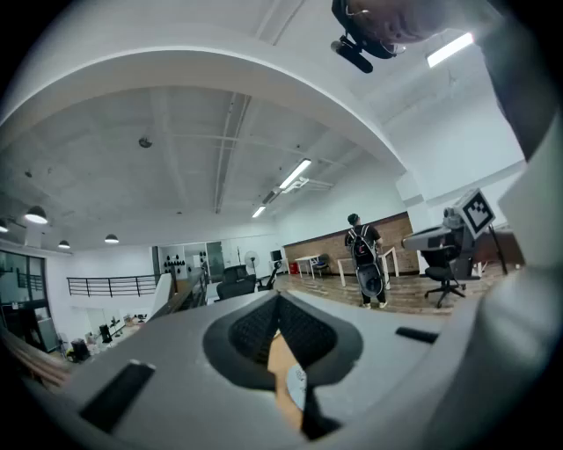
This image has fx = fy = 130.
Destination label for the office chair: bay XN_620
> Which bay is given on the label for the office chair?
The office chair should go to bay XN_620.
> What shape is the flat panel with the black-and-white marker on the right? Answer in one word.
square
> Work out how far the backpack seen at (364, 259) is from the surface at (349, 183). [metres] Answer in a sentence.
A string stretched from the backpack seen at (364, 259) to the surface at (349, 183) would measure 2.37 m.
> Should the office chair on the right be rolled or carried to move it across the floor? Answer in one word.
rolled
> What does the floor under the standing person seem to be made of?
wood or wood-look planks
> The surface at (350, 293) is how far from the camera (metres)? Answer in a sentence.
The estimated depth of the surface at (350, 293) from the camera is 2.41 m.
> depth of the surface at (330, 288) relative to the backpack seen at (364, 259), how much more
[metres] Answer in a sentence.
From the viewpoint, the surface at (330, 288) is farther than the backpack seen at (364, 259) by approximately 1.25 m.
